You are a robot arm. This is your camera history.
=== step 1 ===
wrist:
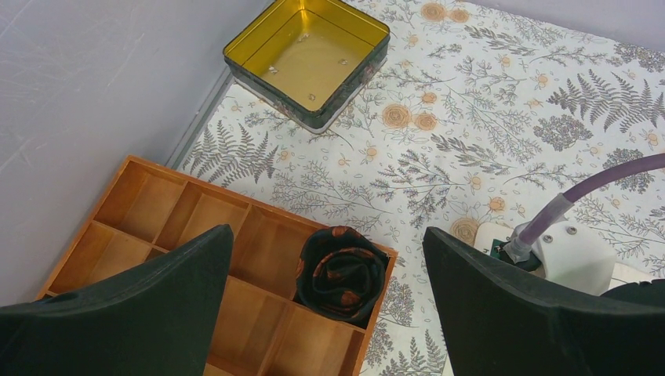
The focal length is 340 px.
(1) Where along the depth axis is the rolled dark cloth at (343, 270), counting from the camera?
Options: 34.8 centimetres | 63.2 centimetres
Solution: 34.8 centimetres
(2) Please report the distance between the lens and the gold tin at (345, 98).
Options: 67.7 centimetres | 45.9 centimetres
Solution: 45.9 centimetres
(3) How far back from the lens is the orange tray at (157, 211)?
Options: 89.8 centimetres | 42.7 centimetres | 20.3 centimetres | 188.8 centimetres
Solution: 42.7 centimetres
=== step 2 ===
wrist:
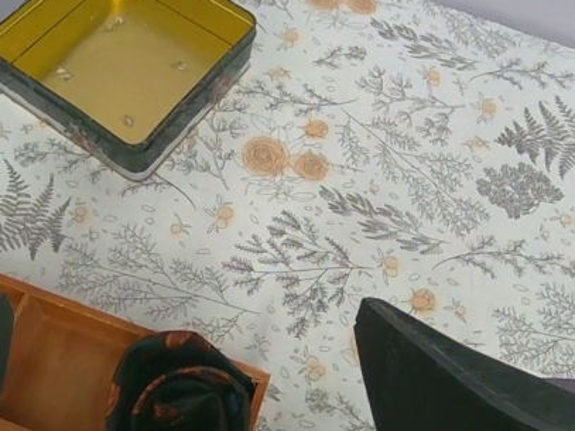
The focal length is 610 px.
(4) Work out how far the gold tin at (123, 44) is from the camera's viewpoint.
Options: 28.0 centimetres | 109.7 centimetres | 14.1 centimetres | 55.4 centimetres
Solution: 55.4 centimetres
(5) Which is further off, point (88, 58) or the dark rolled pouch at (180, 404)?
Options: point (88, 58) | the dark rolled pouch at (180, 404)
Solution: point (88, 58)
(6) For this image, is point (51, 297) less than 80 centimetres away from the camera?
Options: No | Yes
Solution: Yes
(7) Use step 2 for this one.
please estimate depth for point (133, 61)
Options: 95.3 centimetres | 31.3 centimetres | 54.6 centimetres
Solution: 54.6 centimetres
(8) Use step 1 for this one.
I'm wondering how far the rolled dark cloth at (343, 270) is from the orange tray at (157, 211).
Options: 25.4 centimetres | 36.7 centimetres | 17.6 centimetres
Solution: 25.4 centimetres
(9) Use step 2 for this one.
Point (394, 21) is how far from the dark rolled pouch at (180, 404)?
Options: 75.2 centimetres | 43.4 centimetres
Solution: 43.4 centimetres
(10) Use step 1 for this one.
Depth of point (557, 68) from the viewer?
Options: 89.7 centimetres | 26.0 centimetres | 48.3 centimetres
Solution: 48.3 centimetres
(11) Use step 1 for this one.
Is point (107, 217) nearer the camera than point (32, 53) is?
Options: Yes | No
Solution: No
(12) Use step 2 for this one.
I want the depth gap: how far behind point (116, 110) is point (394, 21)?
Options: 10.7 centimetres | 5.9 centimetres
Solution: 10.7 centimetres
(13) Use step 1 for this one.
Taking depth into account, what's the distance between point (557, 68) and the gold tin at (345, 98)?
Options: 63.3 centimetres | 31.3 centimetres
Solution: 31.3 centimetres
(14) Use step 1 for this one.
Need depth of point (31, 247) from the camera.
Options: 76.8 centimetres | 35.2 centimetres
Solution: 35.2 centimetres
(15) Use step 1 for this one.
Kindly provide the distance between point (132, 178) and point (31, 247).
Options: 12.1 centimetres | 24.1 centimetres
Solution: 12.1 centimetres
